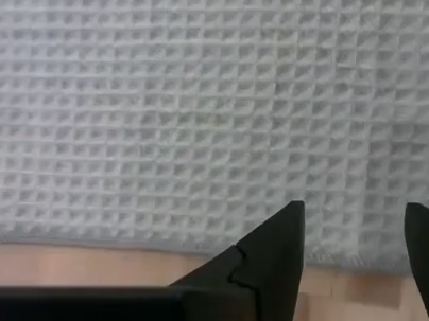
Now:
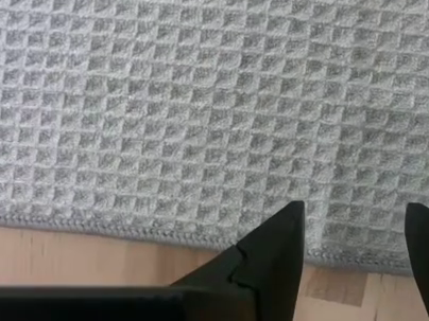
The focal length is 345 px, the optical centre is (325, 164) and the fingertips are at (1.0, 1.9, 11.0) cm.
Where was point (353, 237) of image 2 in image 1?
[387, 243]
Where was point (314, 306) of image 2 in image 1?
[353, 310]
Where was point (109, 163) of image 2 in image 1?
[164, 187]
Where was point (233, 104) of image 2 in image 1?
[270, 127]
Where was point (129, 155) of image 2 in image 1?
[181, 179]
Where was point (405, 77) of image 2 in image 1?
[426, 92]
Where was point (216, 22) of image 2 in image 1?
[251, 56]
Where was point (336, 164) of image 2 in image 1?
[367, 176]
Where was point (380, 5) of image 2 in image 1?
[398, 28]
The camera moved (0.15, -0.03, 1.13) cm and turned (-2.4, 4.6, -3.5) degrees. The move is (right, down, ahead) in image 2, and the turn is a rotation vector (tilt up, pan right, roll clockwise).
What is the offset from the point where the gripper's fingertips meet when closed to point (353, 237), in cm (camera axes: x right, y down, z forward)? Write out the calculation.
In image 1: (387, 243)
Lens distortion: small
Corrected for the turn = (387, 243) rotated by (2.4, -4.6, 3.5) degrees = (354, 230)
Parallax in y = 230 - 237 = -7 px, too small to triangulate
Estimated depth ≈ 12.9 cm
Right of the camera = (x - centre x) · depth / focal length = (353 - 325) · 12.9 / 345 = 1.0 cm
Down from the camera = (y - centre y) · depth / focal length = (237 - 164) · 12.9 / 345 = 2.7 cm
Offset = (right, down, depth) - fingertips = (1.0, 2.7, 12.9) - (1.0, 1.9, 11.0) = (0.0, 0.8, 1.9) cm
Would the fingertips close on that exact spot? no
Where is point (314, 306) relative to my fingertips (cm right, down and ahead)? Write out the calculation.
In image 1: (353, 310)
Lens distortion: small
Corrected for the turn = (353, 310) rotated by (2.4, -4.6, 3.5) degrees = (317, 294)
Parallax in y = 294 - 306 = -12 px
Pixels from centre = 294 - 164 = 130 px
Depth = (focal length · move down - pixels from centre · move ahead) / parallax = (345 · (-0.03) - 130 · 1.13) / (-12) = (-10.35 - 146.9) / (-12) = -157.25 / (-12) = 13.1 cm
Right of the camera = (x - centre x) · depth / focal length = (314 - 325) · 13.1 / 345 = -0.4 cm
Down from the camera = (y - centre y) · depth / focal length = (306 - 164) · 13.1 / 345 = 5.4 cm
Offset = (right, down, depth) - fingertips = (-0.4, 5.4, 13.1) - (1.0, 1.9, 11.0) = (-1.4, 3.5, 2.1) cm
Would the fingertips close on that exact spot? no
